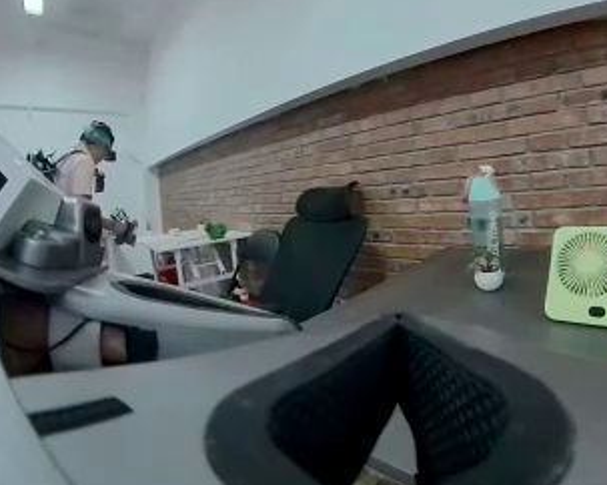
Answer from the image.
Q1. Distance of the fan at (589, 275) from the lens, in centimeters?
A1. roughly 34.2 centimeters

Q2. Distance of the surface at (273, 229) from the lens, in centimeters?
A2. roughly 186.8 centimeters

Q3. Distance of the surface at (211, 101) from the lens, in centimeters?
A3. roughly 202.9 centimeters

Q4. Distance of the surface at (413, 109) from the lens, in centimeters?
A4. roughly 98.0 centimeters

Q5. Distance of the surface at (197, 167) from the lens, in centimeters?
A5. roughly 273.9 centimeters

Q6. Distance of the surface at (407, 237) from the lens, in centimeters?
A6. roughly 112.0 centimeters

